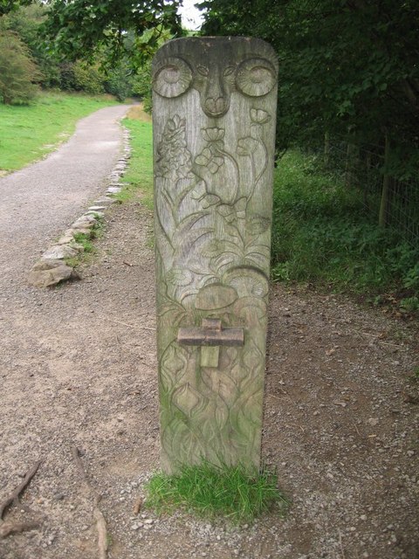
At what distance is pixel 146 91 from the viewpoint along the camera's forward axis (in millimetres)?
15758

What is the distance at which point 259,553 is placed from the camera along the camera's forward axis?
7.09 ft

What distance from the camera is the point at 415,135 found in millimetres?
5031

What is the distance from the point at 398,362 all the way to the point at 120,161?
11.0m

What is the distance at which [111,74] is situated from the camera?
7.43 m

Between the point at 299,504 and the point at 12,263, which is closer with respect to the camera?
the point at 299,504

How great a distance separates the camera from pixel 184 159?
1.98m

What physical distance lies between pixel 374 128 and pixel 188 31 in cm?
265

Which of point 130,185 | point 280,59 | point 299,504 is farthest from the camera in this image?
point 130,185

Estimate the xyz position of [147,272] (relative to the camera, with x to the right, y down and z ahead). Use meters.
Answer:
(-0.66, -0.08, 5.59)

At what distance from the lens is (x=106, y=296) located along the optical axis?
4.98m

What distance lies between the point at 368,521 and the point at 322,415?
863 millimetres

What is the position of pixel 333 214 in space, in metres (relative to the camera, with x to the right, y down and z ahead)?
(1.55, -0.82, 6.59)

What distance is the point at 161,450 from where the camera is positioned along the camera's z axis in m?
2.43

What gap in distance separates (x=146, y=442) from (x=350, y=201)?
5.07m

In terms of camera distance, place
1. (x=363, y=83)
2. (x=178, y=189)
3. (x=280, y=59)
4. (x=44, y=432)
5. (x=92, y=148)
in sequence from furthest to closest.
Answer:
(x=92, y=148) > (x=280, y=59) > (x=363, y=83) > (x=44, y=432) > (x=178, y=189)

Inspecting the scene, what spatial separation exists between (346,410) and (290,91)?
114 inches

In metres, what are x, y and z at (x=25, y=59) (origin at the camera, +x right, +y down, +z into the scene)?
(-8.70, -10.40, 24.88)

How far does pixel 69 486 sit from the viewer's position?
258cm

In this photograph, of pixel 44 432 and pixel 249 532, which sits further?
pixel 44 432

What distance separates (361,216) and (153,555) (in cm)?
520

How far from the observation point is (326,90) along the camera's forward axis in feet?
14.2
